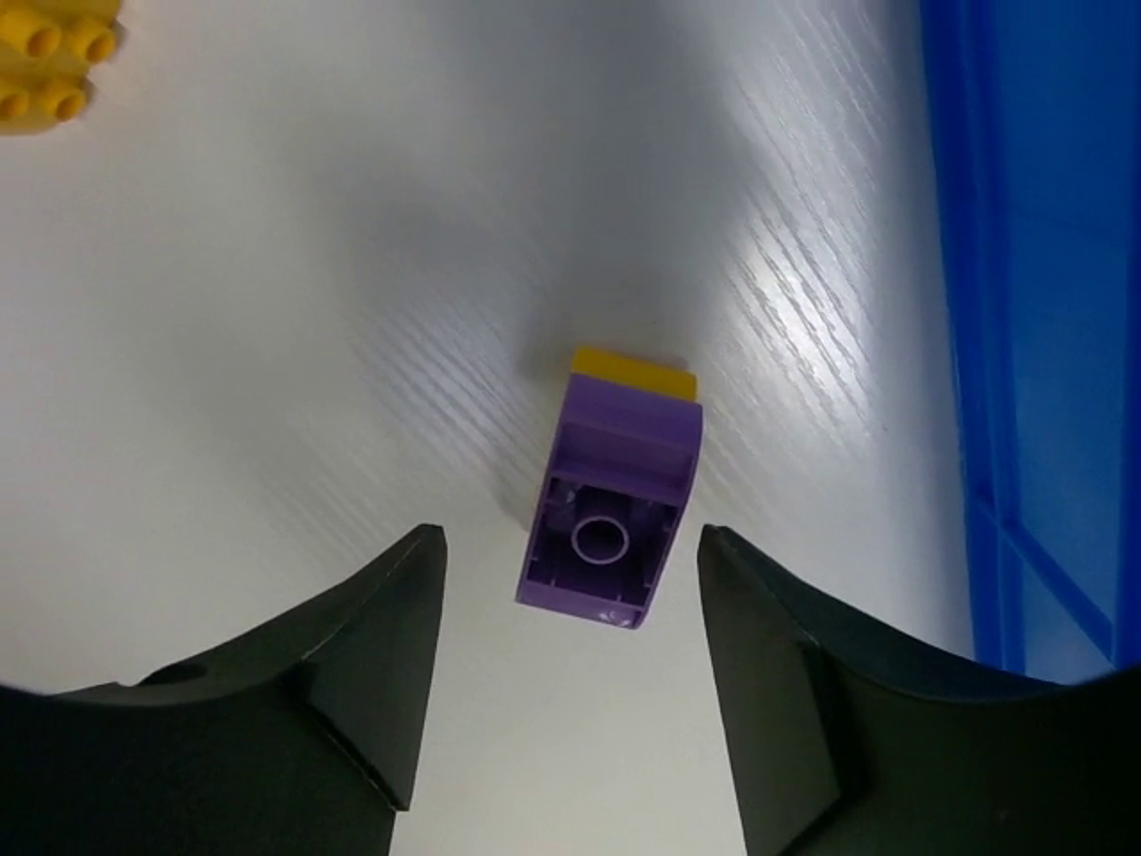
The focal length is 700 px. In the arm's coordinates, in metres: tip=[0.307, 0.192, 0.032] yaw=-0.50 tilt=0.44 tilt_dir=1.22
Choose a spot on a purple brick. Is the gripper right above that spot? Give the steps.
Purple brick: pixel (628, 444)
Going straight down, the gripper lands at: (573, 515)
Offset right in the picture ≈ 0.012 m
Offset up in the picture ≈ 0.016 m
Picture right, in the arm's axes = (cos(yaw), sin(yaw)) = (cos(-0.50), sin(-0.50)) = (0.878, -0.479)
Picture up, in the arm's axes = (-sin(yaw), cos(yaw)) = (0.479, 0.878)
Move = offset right × picture right + offset up × picture up = 0.012 × (0.878, -0.479) + 0.016 × (0.479, 0.878) = (0.018, 0.008) m
Target = tip + move = (0.307, 0.192) + (0.018, 0.008) = (0.325, 0.200) m
Length of the move = √(0.018² + 0.008²) = 0.01970 m
Lined up (within 0.02 m)? 0.01970 < 0.02, so yes
